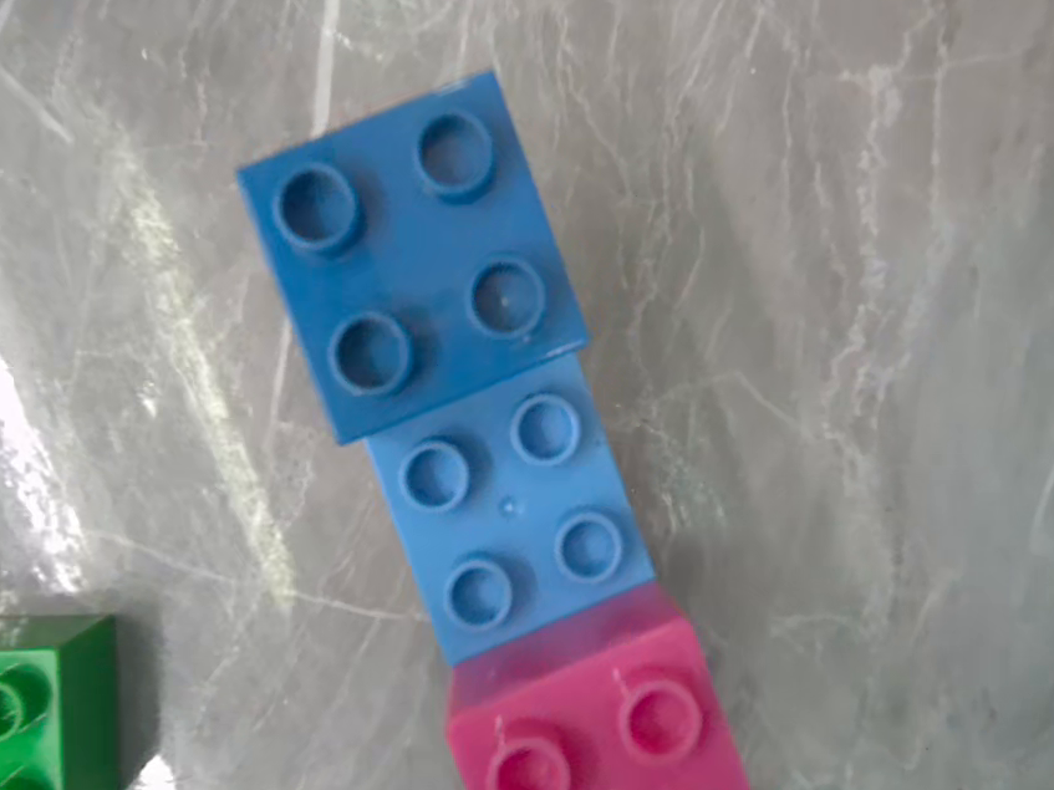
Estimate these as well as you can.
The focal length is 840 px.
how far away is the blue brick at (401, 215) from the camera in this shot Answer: 0.096 m
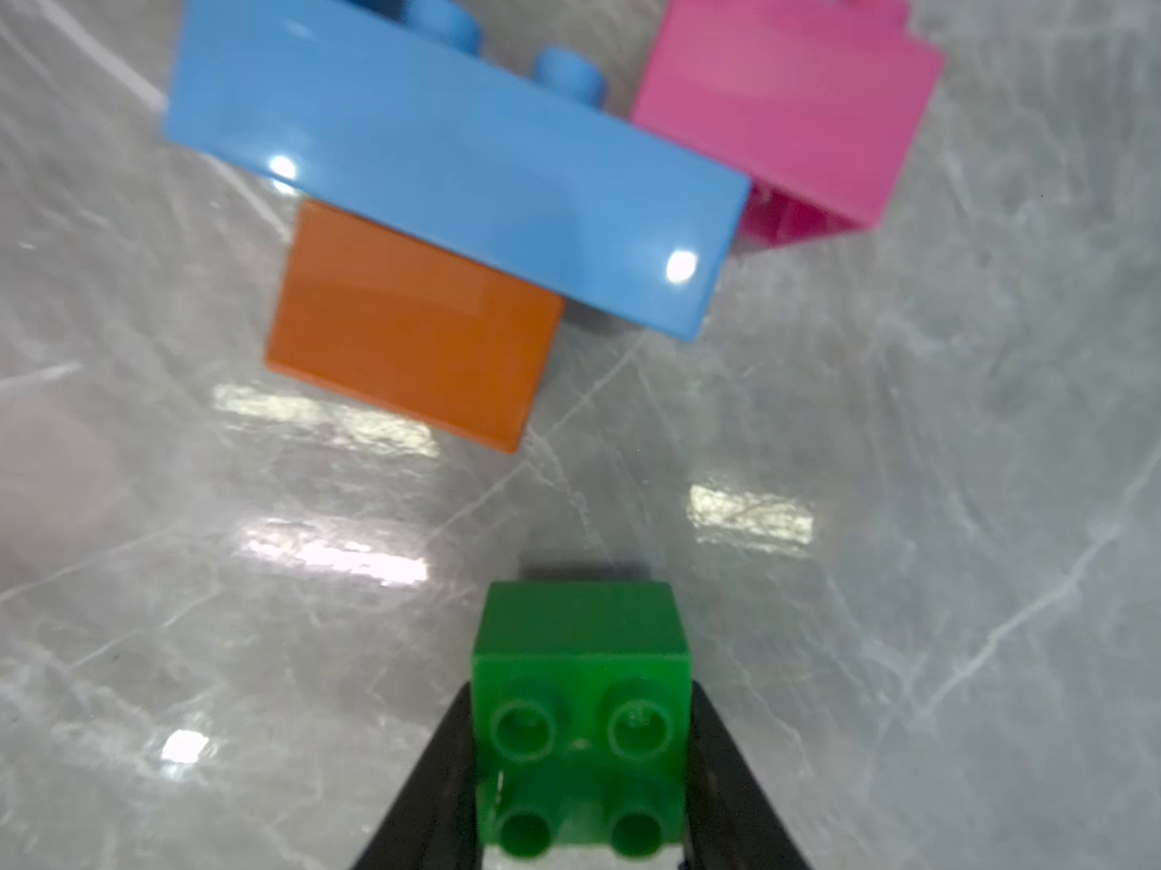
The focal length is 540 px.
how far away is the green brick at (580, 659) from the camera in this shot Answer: 0.075 m
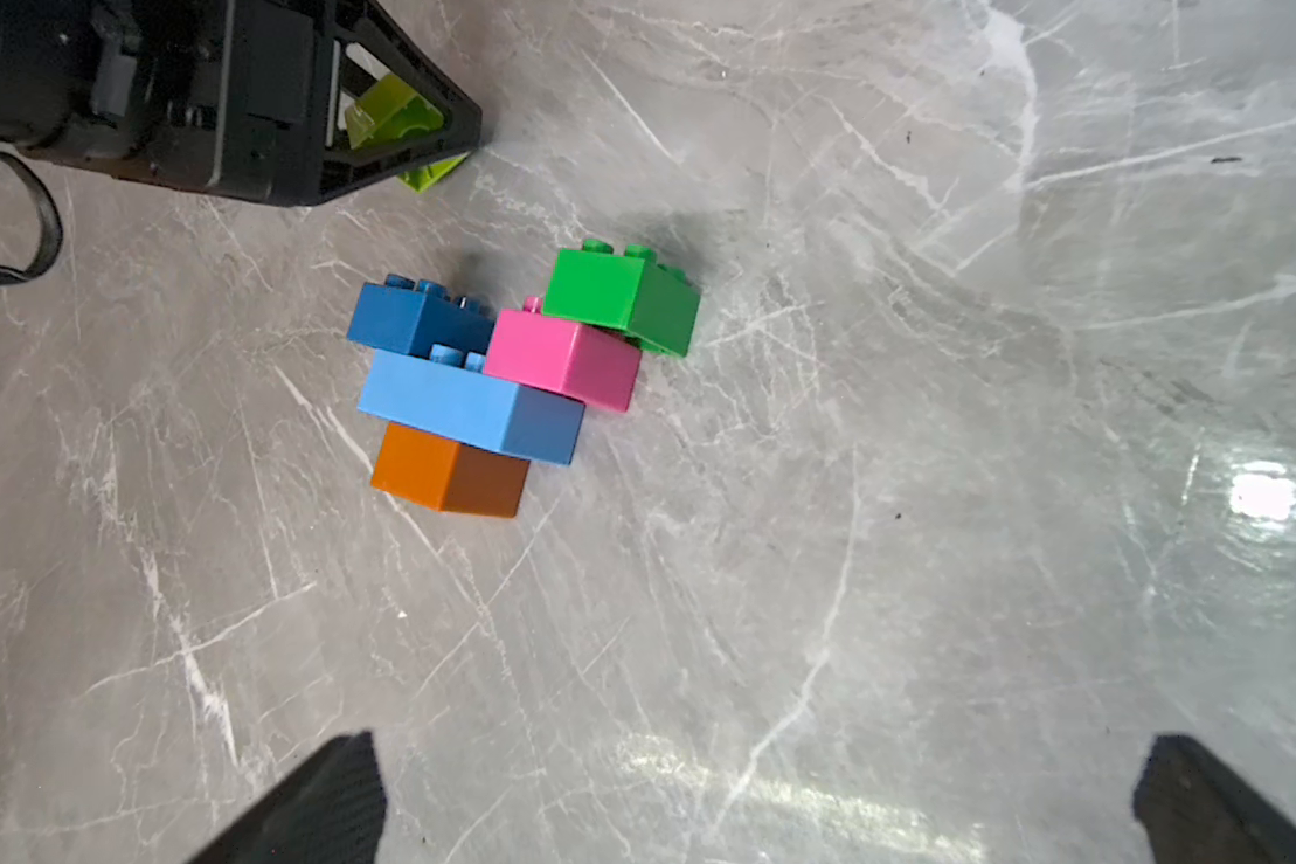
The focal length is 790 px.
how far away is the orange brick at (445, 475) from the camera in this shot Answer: 0.228 m
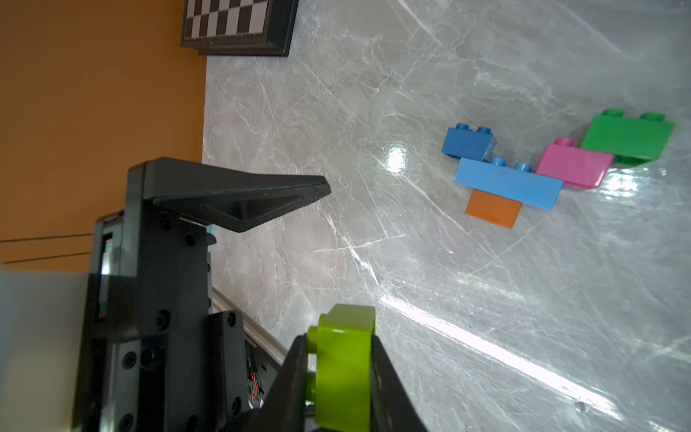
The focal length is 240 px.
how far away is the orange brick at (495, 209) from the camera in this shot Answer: 0.179 m
